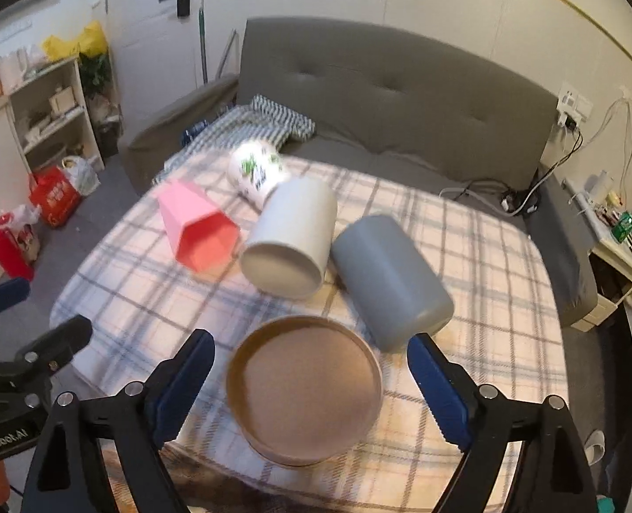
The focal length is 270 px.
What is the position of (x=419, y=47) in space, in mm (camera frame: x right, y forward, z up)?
(327, 618, 656)

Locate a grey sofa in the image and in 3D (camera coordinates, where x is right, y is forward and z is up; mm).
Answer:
[400, 96], at (276, 738, 519)

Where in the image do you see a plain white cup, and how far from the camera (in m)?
[290, 241], 0.195 m

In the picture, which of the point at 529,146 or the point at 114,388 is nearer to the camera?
the point at 114,388

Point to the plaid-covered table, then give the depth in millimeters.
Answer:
[488, 272], 286 millimeters

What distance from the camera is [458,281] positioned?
0.27 meters

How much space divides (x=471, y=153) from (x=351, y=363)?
2.940 ft

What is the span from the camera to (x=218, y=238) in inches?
10.53

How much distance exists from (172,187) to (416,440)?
330mm

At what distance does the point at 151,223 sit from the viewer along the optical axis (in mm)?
287

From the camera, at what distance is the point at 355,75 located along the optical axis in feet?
2.45

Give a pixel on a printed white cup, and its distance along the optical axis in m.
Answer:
[257, 171], 0.272 m

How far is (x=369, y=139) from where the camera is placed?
864 mm

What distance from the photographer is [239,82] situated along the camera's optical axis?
2.898 ft

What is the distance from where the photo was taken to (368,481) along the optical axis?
141 mm

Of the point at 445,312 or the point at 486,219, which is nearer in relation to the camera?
the point at 445,312

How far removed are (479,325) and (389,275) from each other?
13.5 centimetres

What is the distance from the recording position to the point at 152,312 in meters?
0.21

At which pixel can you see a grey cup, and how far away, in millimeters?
(389,276), 193 millimeters

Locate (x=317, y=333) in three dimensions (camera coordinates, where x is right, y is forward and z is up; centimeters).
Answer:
(0.1, 13.5, -3.9)

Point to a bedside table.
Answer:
(612, 245)

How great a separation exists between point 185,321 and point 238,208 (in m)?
0.15
